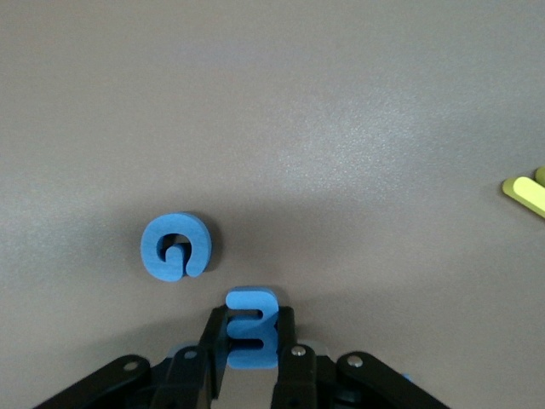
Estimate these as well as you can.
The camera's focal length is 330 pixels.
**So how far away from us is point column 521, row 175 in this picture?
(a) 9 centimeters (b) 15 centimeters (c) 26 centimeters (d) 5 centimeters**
(b) 15 centimeters

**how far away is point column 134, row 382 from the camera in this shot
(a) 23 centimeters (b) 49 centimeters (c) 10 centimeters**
(c) 10 centimeters

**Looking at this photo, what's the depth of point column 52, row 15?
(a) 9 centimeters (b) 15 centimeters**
(b) 15 centimeters

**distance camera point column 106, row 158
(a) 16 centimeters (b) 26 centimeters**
(a) 16 centimeters

